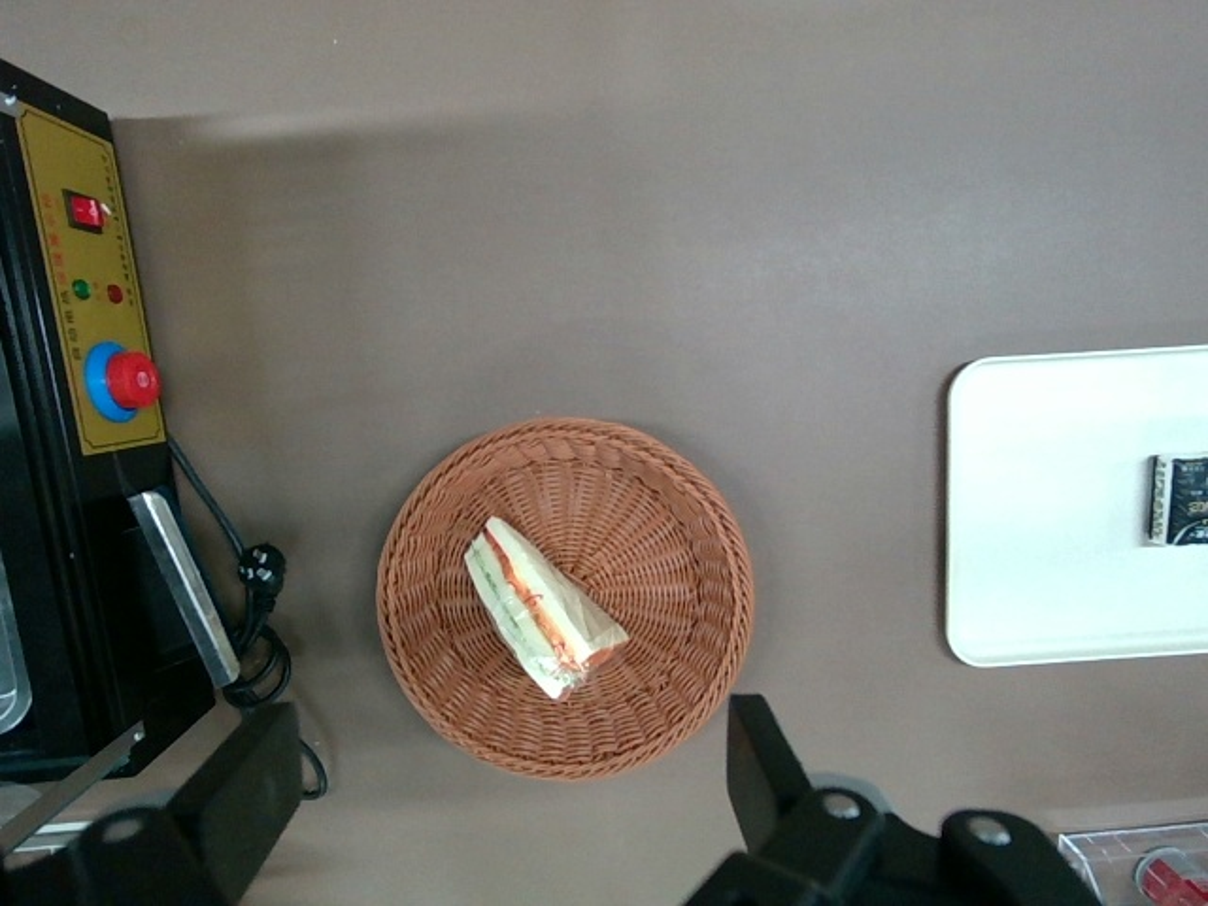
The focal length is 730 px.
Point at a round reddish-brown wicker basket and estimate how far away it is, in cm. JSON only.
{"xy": [642, 508], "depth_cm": 59.6}
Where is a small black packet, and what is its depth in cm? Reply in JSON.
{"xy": [1174, 501], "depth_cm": 59.5}
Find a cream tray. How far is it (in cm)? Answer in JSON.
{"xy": [1037, 508], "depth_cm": 61.6}
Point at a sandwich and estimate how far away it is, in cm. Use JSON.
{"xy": [538, 608], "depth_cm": 52.7}
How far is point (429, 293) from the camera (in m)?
0.585
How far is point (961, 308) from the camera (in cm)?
59.2
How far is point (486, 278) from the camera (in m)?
0.584
